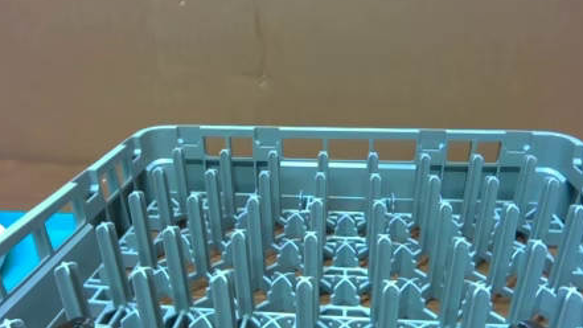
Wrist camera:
Measured from the camera, the spot at pixel (452, 266) is 11.8 inches away.
The depth of the spot at pixel (143, 180) is 18.5 inches.
Relative to the camera, the spot at pixel (442, 298) sits at a depth of 14.1 inches.
Between the spot at pixel (17, 128) and the spot at pixel (489, 274), the nearer to the camera turns out to be the spot at pixel (489, 274).
